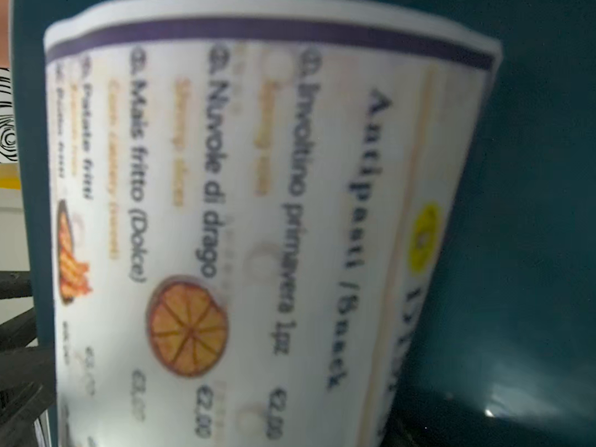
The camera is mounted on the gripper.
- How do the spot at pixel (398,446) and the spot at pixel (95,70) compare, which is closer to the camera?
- The spot at pixel (95,70).
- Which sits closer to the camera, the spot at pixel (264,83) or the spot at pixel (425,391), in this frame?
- The spot at pixel (264,83).
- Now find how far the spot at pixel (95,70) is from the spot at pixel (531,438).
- About 0.100 m.
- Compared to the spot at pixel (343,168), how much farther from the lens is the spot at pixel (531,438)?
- About 0.021 m.
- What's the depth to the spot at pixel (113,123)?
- About 0.055 m.
